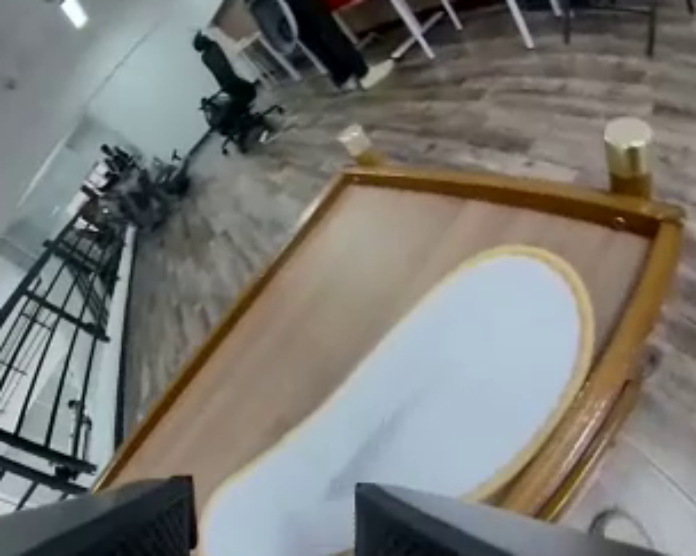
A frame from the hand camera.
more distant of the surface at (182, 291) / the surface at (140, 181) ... the surface at (140, 181)
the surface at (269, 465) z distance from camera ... 0.2 m
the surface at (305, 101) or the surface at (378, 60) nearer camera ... the surface at (378, 60)
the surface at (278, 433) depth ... 0.2 m
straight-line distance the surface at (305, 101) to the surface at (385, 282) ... 3.4 m
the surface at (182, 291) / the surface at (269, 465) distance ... 2.4 m
